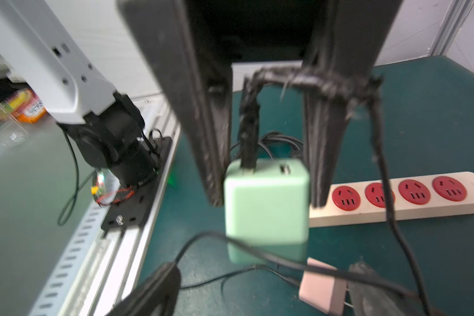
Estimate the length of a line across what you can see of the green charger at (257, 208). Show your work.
Physical span ≈ 3.6 cm
Edges: (225, 208), (308, 209)
Span in pixels = sqrt((308 - 225)^2 + (209 - 208)^2) = 83 px
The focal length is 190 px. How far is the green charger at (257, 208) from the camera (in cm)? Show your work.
Distance = focal length * physical span / span in pixels = 190 * 3.6 / 83 = 8.2 cm
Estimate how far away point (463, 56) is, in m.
0.51
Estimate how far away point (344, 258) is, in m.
0.25
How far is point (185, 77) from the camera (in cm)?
6.3
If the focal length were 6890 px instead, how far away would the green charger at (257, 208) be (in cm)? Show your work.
Distance = focal length * physical span / span in pixels = 6890 * 3.6 / 83 = 298.8 cm
